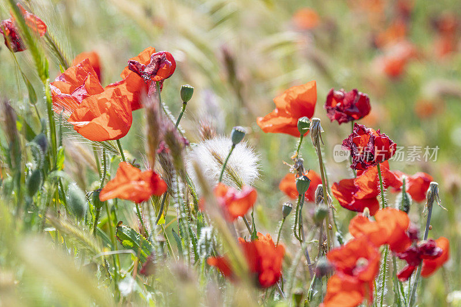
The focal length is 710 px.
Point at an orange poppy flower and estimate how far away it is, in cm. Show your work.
Position in the image: (256, 260)
Edge pixels: (206, 261), (283, 258)
Apparent size = sqrt((283 - 206)^2 + (261 - 258)^2) = 77 px
True size: about 4.8 cm
Depth = focal length * true size / apparent size = 710 * 4.8 / 77 = 44.3 cm
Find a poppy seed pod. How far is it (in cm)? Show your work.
Position in the image: (404, 198)
Edge pixels: (403, 177), (405, 212)
Apparent size = sqrt((405 - 403)^2 + (212 - 177)^2) = 35 px
True size: about 2.5 cm
Depth = focal length * true size / apparent size = 710 * 2.5 / 35 = 50.7 cm
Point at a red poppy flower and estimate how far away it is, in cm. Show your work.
Position in the image: (91, 104)
Edge pixels: (59, 75), (125, 134)
Apparent size = sqrt((125 - 59)^2 + (134 - 75)^2) = 89 px
True size: about 6.1 cm
Depth = focal length * true size / apparent size = 710 * 6.1 / 89 = 48.7 cm
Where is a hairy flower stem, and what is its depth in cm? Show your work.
Position in the image: (325, 193)
Edge pixels: (318, 136), (328, 250)
Apparent size = sqrt((328 - 318)^2 + (250 - 136)^2) = 114 px
True size: about 7.9 cm
Depth = focal length * true size / apparent size = 710 * 7.9 / 114 = 49.2 cm
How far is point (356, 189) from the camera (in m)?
0.498
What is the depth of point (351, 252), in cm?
40.9
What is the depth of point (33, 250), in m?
0.362
